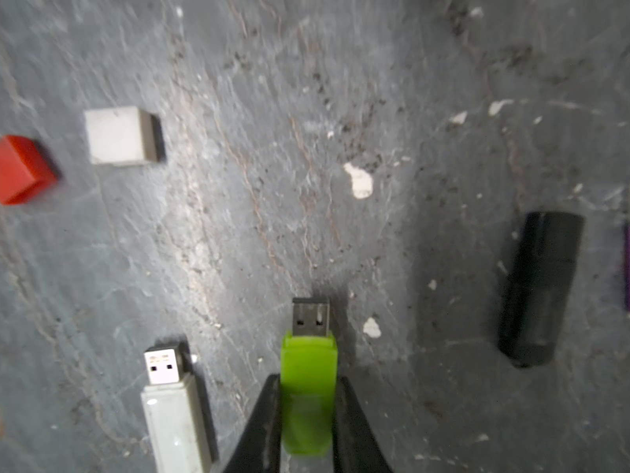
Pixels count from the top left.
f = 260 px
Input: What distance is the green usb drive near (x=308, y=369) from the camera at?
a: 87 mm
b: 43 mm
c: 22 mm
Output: a
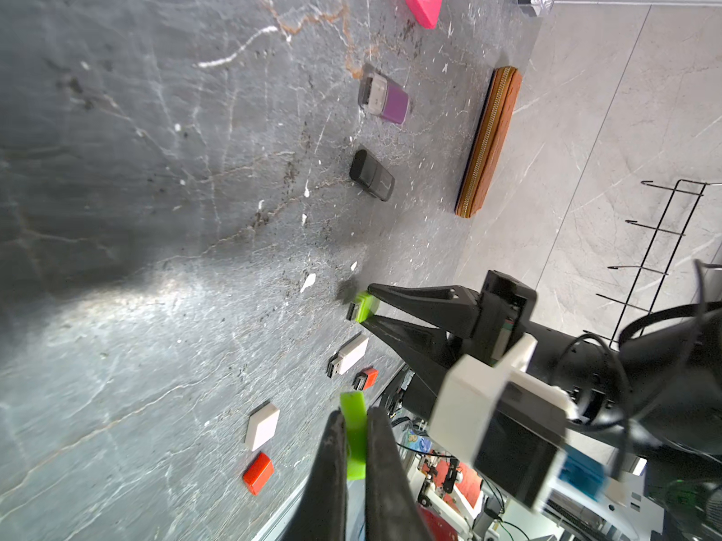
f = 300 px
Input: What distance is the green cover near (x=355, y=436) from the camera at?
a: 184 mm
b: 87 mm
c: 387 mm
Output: b
